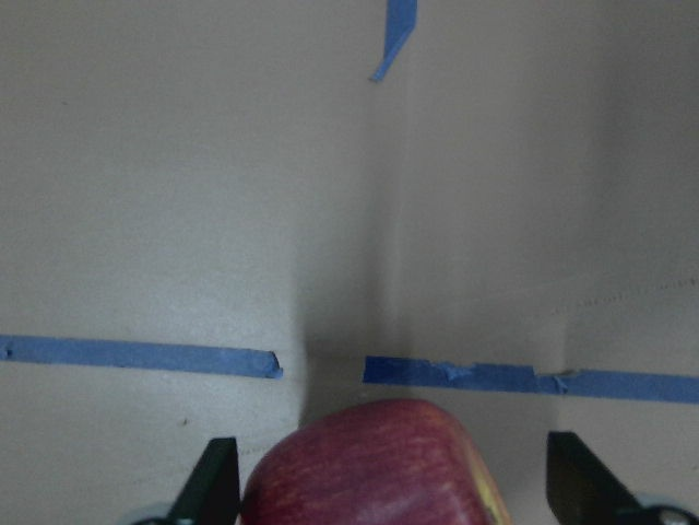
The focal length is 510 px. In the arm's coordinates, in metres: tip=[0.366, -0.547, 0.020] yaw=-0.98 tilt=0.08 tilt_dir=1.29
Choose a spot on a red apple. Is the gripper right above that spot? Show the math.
Red apple: at (397, 462)
Going straight down, the gripper lands at: (389, 445)
Offset right in the image ≈ 0.002 m
Offset up in the image ≈ 0.005 m (as if seen from straight overhead; perspective puts the point's pixel below the landing spot)
Image right, in the arm's axes = (cos(yaw), sin(yaw)) = (cos(-0.98), sin(-0.98)) = (0.557, -0.830)
Image up, in the arm's axes = (-sin(yaw), cos(yaw)) = (0.830, 0.557)
Move = offset right × image right + offset up × image up = 0.002 × (0.557, -0.830) + 0.005 × (0.830, 0.557) = (0.005, 0.001) m
New position = tip + move = (0.366, -0.547) + (0.005, 0.001) = (0.371, -0.546) m
Length of the move = √(0.005² + 0.001²) = 0.005 m
Lined up (within 0.02 m)? 0.005 < 0.02, so yes
